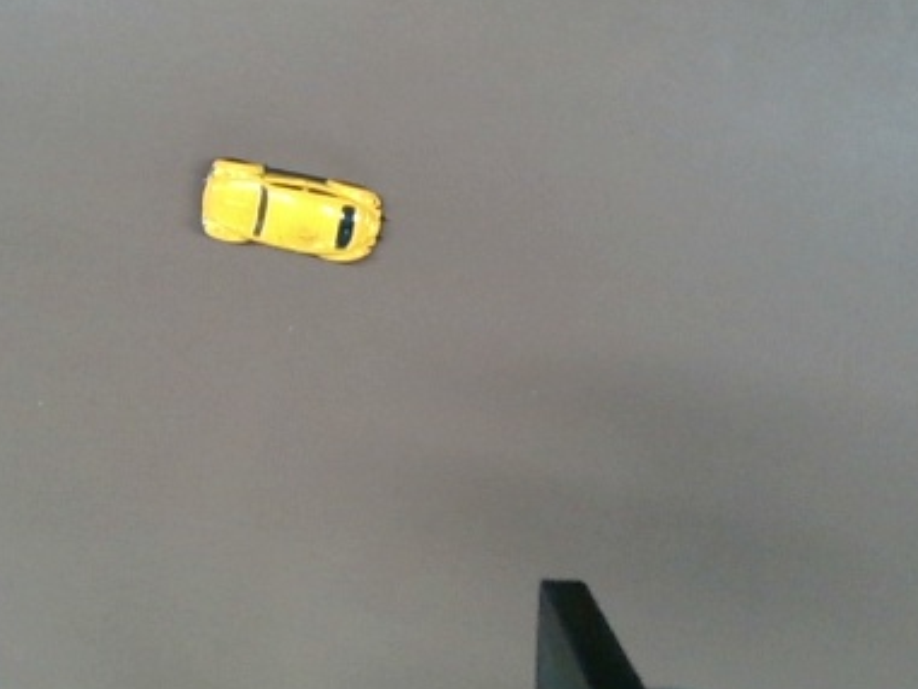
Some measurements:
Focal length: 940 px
Do the fingers need to come up or go down in the wrist cam's view to aim at the yellow beetle car? -> up
What's the along-axis gap between the gripper tips and the yellow beetle car? (Unit: cm) Digits only. -> 38.8
Identify whether the yellow beetle car is left or right of the gripper in the image. -> left
